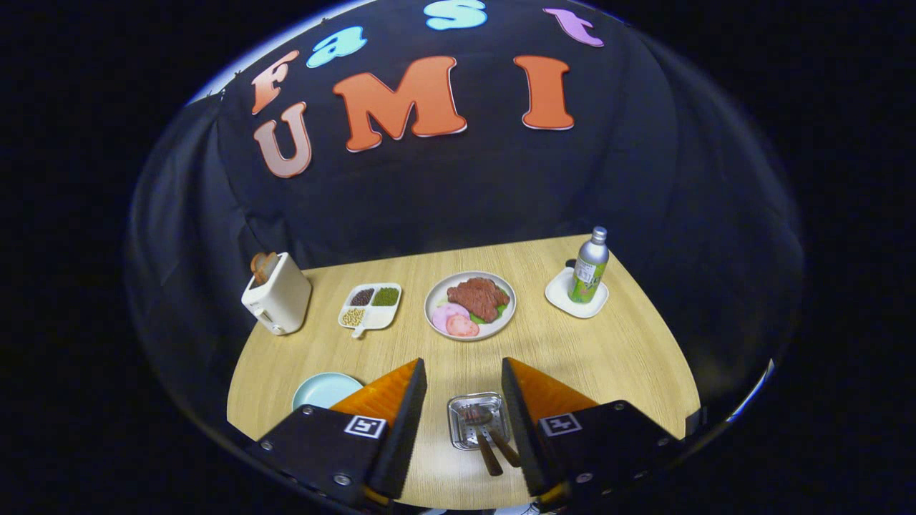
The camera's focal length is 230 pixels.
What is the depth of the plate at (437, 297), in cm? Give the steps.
Actual size ≈ 21.0 cm
Edges: (424, 306), (515, 306)
Apparent size = 515 - 424 = 91 px
Depth = focal length · actual size / apparent size = 230 · 21.0 / 91 = 53.1 cm
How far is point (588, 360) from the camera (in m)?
0.371
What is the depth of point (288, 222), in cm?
73.6
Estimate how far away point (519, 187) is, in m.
0.625
